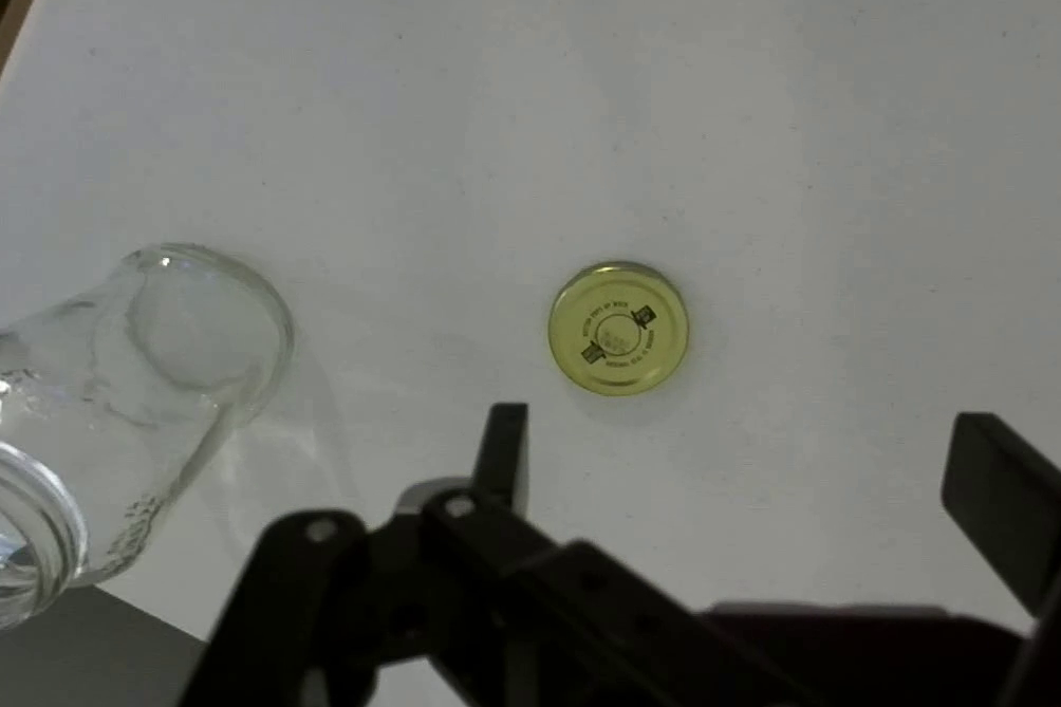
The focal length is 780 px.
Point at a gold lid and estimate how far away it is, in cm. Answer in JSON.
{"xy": [616, 320], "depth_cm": 35.5}
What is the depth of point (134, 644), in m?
0.837
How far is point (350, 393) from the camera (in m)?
0.386
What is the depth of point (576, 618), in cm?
8.5
